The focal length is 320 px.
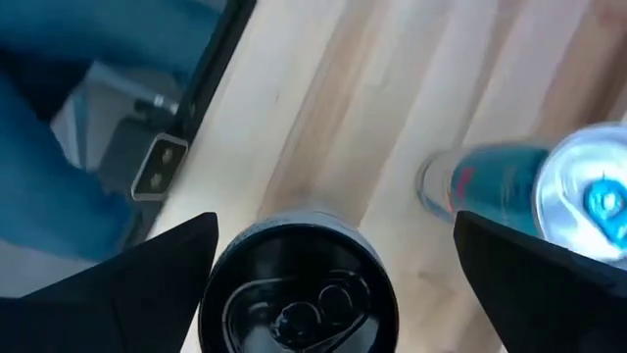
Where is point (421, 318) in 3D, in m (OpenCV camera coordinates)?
(0.082, 0.106, 0.239)

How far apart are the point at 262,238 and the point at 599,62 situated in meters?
0.294

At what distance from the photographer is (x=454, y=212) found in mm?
177

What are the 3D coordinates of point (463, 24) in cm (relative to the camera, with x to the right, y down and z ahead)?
(11.5, -11.6, 24.0)

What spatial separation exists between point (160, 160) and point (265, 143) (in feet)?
0.239

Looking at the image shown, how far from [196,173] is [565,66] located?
290mm

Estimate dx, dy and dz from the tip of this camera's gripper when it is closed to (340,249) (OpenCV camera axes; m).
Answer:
(-0.002, 0.002, -0.018)

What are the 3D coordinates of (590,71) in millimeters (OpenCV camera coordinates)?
(211, -80, 239)

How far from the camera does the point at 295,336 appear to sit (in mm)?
90

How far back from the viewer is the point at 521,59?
240 mm

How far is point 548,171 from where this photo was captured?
0.352 feet

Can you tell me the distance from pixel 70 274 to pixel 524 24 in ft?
1.289

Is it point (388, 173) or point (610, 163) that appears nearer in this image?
point (610, 163)

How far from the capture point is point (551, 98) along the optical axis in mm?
240

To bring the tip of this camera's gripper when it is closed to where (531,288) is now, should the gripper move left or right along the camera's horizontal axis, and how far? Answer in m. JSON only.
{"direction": "right", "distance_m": 0.041}

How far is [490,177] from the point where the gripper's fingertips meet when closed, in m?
0.075

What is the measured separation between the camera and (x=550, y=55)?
0.786ft

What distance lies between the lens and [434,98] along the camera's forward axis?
0.239 meters

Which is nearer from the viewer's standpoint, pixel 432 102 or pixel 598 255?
pixel 598 255

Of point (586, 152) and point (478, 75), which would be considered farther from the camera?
point (478, 75)

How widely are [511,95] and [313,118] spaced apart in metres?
0.151

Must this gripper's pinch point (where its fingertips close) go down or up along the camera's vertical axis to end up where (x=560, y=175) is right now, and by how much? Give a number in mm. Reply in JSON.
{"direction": "up", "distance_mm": 19}

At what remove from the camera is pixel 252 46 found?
0.239 metres

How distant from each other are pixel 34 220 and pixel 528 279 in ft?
1.012

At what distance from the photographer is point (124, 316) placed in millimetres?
62
